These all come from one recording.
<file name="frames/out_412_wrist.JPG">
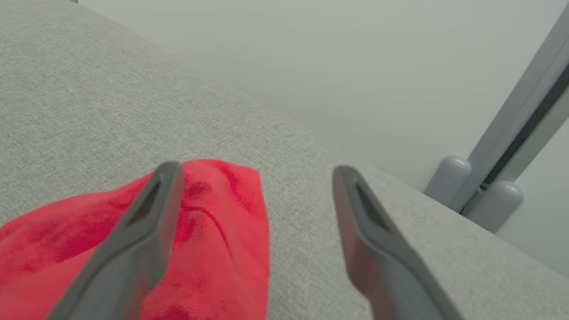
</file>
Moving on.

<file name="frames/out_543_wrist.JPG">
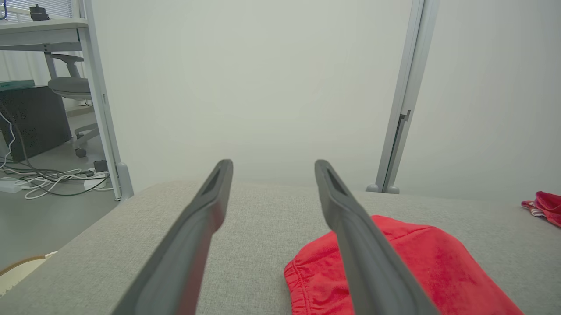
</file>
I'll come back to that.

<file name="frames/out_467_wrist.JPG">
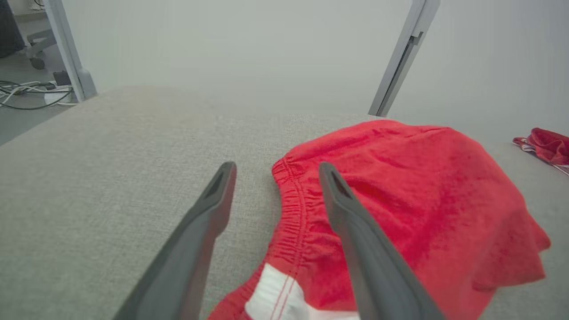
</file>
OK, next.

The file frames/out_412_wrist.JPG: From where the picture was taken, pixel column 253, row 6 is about twenty-four inches away.
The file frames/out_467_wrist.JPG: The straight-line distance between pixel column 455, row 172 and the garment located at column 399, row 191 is two inches.
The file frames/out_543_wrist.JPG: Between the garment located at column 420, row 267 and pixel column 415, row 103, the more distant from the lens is pixel column 415, row 103.
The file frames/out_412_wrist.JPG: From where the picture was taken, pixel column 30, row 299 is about five inches away.
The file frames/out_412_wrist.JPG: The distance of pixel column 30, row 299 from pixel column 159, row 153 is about six inches.
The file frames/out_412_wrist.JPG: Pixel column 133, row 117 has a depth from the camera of twelve inches.
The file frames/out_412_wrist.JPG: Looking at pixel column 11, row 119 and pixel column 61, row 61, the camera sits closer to pixel column 11, row 119.
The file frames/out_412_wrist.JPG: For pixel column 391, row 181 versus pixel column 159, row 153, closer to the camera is pixel column 159, row 153.
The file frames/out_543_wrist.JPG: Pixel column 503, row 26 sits twenty-one inches from the camera.
